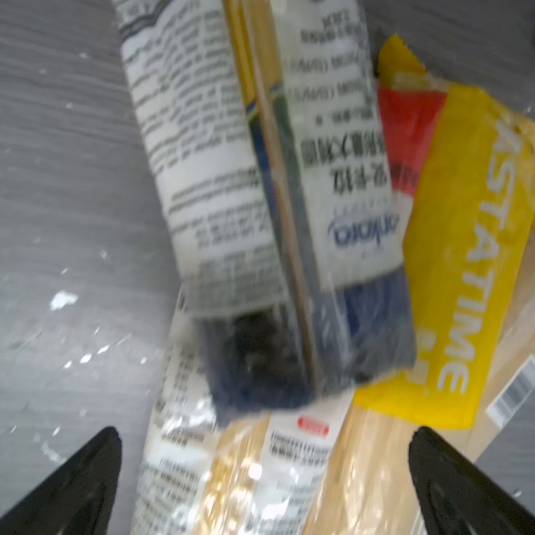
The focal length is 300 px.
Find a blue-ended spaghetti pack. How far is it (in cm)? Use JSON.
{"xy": [250, 76], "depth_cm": 8.2}
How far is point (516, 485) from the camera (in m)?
0.215
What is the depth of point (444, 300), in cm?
12.8
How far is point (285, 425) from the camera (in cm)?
12.0
